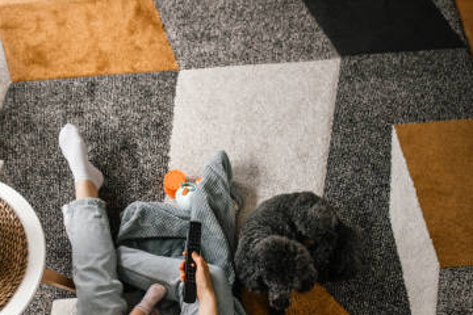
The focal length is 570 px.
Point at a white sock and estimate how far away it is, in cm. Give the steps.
Pixel: (78, 156)
Edges: (62, 127), (97, 188)
Size in the image = √((97 − 62)² + (188 − 127)²) = 70 px
True size ≈ 18.2 cm
Distance = focal length × true size / size in the image = 570 × 18.2 / 70 = 148.2 cm
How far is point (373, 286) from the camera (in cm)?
149.6
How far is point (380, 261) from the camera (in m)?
1.515
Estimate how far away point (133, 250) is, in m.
1.398
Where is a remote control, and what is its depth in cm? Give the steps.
Pixel: (189, 263)
Edges: (188, 302), (195, 222)
Size in the image = √((195 − 188)² + (302 − 222)²) = 80 px
True size ≈ 18.7 cm
Distance = focal length × true size / size in the image = 570 × 18.7 / 80 = 133.2 cm
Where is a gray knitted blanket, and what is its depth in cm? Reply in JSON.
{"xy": [220, 252], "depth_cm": 137.0}
